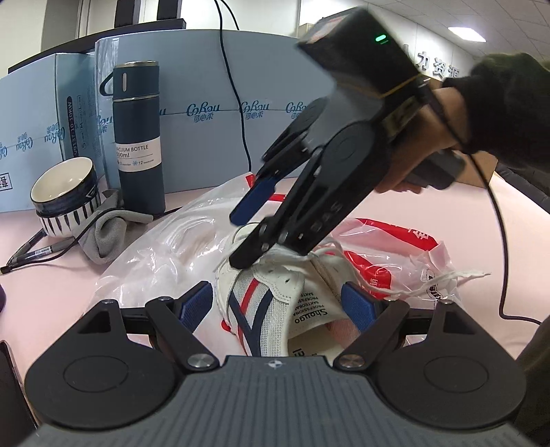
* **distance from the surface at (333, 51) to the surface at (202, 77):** 0.305 metres.
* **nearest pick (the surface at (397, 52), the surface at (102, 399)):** The surface at (102, 399).
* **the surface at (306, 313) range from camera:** 0.168 metres.
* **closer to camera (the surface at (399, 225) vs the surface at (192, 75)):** The surface at (192, 75).
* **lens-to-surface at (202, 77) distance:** 0.344 metres.
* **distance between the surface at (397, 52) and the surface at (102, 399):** 0.185 metres.
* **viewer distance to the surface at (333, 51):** 0.113 metres.
